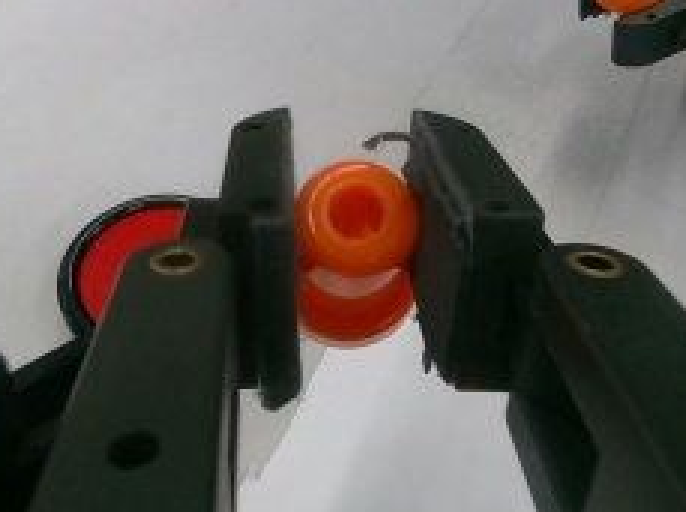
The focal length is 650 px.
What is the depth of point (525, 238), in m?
0.08
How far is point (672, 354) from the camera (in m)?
0.06
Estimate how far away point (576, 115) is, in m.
0.31
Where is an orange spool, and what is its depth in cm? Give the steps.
Pixel: (354, 202)
Opposite edges: (357, 163), (357, 345)
Apparent span = 345 - 163 = 182 px
Physical span ~ 3.0 cm
Distance = focal length * physical span / apparent span = 650 * 3.0 / 182 = 10.7 cm
